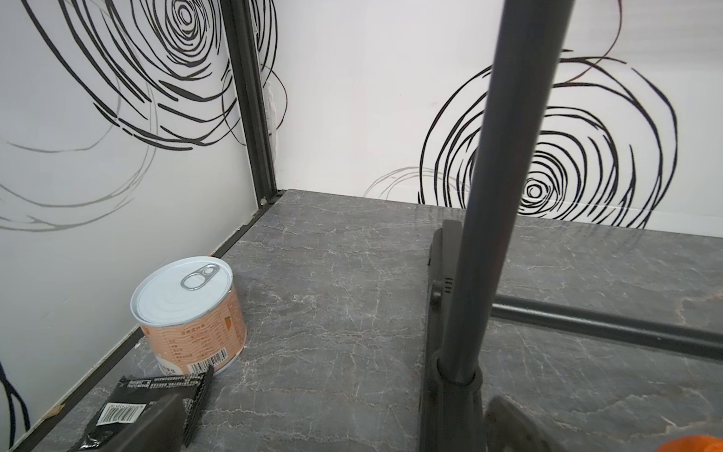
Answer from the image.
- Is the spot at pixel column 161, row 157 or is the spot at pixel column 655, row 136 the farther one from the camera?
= spot at pixel column 655, row 136
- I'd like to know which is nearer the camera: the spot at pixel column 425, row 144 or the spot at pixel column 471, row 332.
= spot at pixel column 471, row 332
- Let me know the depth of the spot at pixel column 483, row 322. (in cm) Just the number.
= 17.8
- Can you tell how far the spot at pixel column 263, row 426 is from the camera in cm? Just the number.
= 21.1
